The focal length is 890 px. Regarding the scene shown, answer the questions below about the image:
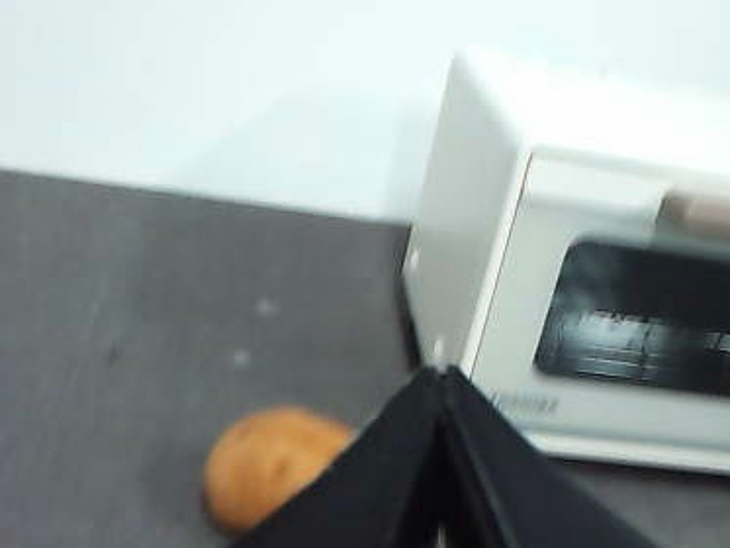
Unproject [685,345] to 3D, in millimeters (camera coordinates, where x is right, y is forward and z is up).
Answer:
(179, 489, -40)

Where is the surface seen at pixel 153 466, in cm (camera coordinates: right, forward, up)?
(-10.9, 48.4, -10.0)

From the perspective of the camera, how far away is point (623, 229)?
0.448m

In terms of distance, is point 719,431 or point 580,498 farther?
point 719,431

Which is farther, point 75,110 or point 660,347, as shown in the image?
point 75,110

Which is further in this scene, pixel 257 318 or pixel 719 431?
pixel 257 318

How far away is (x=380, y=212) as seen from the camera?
0.848 m

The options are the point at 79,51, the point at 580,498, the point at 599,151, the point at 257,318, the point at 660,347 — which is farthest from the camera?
the point at 79,51

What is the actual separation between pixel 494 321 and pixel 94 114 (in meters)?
0.460

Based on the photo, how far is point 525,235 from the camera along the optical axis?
1.470 ft

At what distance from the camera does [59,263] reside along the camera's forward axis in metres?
0.663

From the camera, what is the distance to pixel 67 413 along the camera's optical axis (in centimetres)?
51.1

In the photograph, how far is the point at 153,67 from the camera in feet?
2.507

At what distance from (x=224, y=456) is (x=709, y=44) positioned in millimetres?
590

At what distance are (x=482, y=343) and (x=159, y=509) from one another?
18.3 centimetres

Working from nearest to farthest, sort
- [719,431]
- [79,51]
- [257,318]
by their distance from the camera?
[719,431] < [257,318] < [79,51]

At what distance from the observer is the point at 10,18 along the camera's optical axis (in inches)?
29.04

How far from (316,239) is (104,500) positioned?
1.192 feet

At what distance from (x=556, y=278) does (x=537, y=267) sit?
0.043 feet

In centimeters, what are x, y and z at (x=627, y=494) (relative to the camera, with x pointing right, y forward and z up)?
(15.7, 53.0, -13.1)

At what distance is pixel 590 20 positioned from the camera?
765 millimetres

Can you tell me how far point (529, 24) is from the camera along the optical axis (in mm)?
764

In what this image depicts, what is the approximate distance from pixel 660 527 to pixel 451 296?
177 millimetres
